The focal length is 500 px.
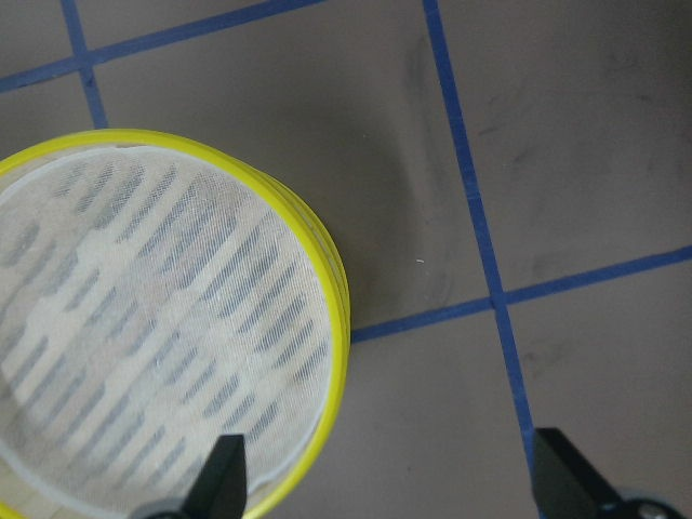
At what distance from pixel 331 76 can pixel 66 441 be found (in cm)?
28.1

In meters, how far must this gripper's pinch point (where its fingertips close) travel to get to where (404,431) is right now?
0.225

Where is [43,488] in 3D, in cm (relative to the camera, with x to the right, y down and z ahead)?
(-17.2, 12.9, 27.6)

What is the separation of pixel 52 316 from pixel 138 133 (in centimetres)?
12.1

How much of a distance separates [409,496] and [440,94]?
29.6cm

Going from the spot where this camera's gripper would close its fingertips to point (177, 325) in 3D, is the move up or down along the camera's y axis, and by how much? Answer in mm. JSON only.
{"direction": "up", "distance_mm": 21}

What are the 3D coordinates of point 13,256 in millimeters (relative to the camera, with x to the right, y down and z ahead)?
(-185, 0, 271)

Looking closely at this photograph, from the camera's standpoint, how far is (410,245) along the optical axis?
0.357m

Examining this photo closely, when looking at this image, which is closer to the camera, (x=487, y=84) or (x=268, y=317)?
(x=268, y=317)

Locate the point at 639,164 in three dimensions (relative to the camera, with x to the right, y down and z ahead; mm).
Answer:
(202, -64, 350)

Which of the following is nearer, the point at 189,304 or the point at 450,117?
the point at 189,304

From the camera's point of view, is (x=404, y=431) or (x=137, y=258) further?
(x=404, y=431)

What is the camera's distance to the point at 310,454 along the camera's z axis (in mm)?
244

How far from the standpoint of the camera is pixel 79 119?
35.1 centimetres

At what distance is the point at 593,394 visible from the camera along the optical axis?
0.367 meters

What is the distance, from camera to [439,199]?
354mm

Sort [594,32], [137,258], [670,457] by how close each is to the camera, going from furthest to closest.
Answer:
[670,457]
[594,32]
[137,258]

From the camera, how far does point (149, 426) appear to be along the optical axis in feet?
0.928

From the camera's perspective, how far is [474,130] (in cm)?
34.9

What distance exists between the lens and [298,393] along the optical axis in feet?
0.912

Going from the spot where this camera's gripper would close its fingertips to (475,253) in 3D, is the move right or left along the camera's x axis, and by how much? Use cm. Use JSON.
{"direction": "right", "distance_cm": 7.7}

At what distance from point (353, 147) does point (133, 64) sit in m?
0.163

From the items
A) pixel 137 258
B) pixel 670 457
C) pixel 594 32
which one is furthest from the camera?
pixel 670 457

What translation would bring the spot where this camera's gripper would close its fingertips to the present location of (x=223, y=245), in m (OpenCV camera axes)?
(-0.081, -0.066, 0.111)

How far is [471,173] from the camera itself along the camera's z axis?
1.154 ft

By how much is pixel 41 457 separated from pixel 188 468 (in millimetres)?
83

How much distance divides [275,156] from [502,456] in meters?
0.277
